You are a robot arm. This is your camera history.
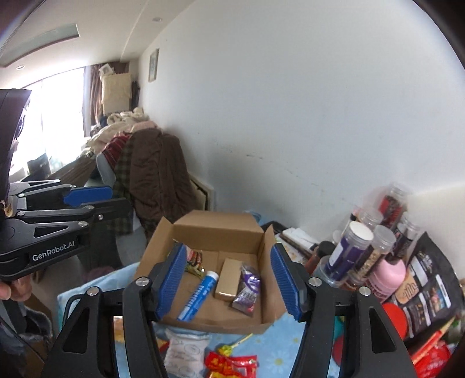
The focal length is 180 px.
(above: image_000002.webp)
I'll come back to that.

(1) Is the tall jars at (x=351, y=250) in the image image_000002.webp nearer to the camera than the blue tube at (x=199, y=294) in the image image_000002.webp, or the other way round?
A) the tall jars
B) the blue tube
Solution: A
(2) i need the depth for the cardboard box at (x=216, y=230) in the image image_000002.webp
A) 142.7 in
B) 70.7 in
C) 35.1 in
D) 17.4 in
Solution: D
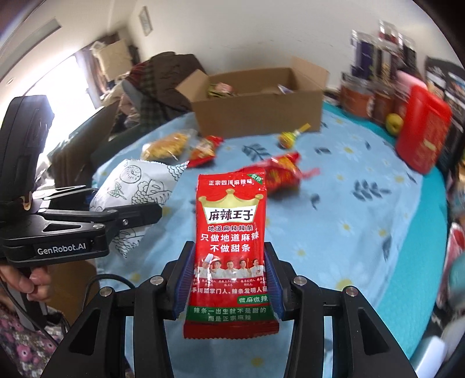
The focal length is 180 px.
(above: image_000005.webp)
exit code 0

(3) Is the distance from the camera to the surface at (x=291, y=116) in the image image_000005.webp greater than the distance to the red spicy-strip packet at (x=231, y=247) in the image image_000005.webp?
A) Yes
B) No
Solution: A
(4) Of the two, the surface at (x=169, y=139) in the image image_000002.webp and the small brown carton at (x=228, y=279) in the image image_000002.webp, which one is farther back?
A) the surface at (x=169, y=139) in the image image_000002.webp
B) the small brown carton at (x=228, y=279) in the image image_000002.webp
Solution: A
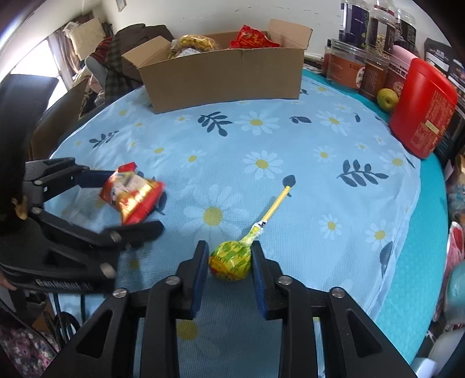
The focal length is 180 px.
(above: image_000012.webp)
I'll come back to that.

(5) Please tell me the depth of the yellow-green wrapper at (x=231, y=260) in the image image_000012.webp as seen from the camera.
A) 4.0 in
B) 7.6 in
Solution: A
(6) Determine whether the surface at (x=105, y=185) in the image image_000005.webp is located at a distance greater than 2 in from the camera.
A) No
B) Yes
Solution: B
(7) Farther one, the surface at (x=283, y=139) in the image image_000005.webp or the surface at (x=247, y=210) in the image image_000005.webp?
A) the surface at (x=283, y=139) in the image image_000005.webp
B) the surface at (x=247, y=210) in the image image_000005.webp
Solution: A
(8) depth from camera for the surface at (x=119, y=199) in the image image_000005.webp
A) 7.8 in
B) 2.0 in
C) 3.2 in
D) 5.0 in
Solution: D
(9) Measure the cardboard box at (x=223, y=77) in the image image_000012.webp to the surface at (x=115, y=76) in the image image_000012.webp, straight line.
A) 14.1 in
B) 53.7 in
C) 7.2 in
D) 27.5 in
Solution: D
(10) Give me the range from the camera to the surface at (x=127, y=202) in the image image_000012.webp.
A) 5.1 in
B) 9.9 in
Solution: A
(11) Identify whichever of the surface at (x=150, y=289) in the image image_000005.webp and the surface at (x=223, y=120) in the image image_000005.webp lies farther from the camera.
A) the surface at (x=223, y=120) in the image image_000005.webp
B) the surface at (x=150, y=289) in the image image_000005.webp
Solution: A
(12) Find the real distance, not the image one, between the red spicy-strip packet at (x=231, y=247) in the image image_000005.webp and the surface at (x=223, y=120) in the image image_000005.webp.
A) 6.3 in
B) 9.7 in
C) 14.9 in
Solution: B
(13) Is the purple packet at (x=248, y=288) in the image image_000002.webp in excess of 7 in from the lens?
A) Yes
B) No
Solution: A
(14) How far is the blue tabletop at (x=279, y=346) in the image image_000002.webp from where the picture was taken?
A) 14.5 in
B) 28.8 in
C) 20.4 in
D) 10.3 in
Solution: D
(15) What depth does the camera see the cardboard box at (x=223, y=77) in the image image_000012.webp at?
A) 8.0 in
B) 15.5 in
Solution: A
